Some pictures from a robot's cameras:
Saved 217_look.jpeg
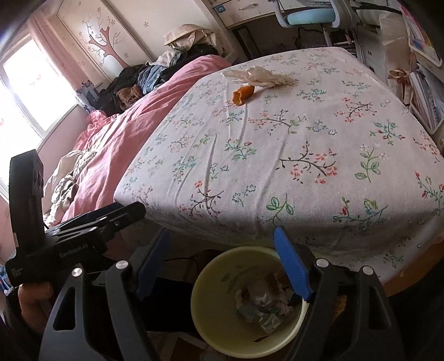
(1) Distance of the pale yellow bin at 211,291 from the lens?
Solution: Looks like 32.4 cm.
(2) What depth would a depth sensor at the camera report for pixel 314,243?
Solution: 14.5 cm.
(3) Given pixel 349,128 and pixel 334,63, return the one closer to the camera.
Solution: That would be pixel 349,128.
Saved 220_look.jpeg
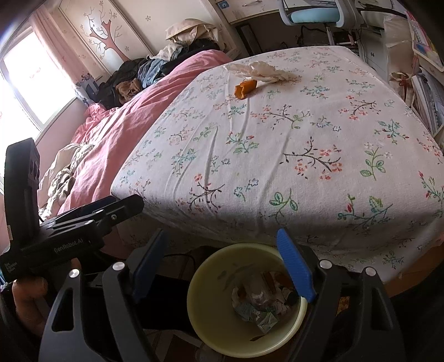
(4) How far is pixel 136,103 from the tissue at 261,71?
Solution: Somewhere around 49.2 cm.
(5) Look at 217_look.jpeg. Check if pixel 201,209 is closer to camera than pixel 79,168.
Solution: Yep
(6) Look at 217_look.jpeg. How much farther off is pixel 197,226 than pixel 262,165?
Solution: 3.0 cm, approximately.
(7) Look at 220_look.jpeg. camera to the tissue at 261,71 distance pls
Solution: The camera is 22.6 cm from the tissue at 261,71.
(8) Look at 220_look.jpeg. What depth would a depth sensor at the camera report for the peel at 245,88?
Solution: 25.1 cm or so.
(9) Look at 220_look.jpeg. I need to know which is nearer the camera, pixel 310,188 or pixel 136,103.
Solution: Pixel 310,188.
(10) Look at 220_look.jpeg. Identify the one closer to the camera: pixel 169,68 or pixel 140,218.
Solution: Looks like pixel 140,218.
